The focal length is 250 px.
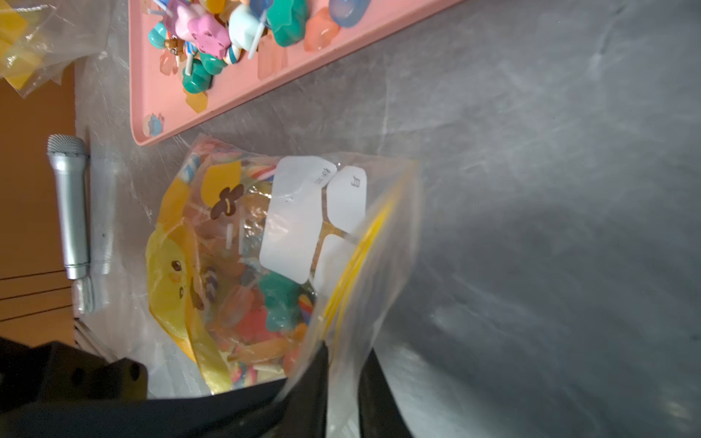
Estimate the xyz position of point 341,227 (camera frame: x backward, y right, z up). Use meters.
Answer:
(-0.108, -0.001, -0.006)

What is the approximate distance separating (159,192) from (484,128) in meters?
0.306

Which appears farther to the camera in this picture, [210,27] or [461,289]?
[210,27]

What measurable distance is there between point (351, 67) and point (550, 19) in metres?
0.078

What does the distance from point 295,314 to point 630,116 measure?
134 mm

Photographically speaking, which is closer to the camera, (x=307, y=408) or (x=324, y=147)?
(x=307, y=408)

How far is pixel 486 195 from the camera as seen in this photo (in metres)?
0.093

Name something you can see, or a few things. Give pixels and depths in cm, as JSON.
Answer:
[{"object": "ziploc bag", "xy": [265, 246], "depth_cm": 12.3}]

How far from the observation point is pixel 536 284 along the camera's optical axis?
85 mm

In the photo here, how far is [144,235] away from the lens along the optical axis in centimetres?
29.4

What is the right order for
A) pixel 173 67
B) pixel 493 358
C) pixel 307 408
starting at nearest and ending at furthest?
pixel 307 408, pixel 493 358, pixel 173 67

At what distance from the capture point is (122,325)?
1.141 feet

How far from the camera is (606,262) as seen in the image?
0.075m

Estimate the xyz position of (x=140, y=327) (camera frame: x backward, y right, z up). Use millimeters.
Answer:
(-308, -255, -134)

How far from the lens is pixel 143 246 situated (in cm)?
29.5

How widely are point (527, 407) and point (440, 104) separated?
0.109 m

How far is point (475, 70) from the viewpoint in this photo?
9.4 centimetres

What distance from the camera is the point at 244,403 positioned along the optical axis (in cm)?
8.1
